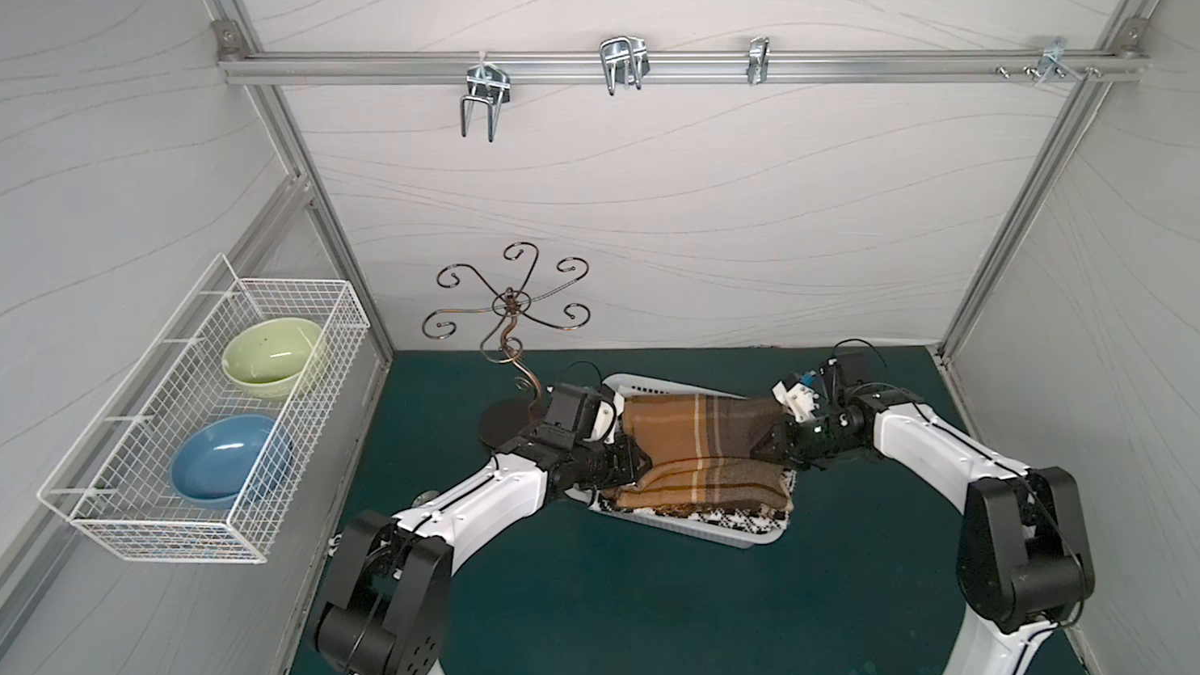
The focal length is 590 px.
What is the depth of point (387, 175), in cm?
96.0
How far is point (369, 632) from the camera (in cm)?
46.8
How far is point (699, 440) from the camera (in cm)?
92.5
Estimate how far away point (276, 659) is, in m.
0.890
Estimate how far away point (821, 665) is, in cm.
83.3
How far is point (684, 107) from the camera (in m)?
0.884
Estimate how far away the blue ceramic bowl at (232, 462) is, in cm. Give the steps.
Real size ≈ 13.5 cm
Endpoints: (171, 462), (292, 462)
Size in pixels = 292 - 171 = 121 px
Depth = focal length * real size / size in pixels = 590 * 13.5 / 121 = 65.8 cm
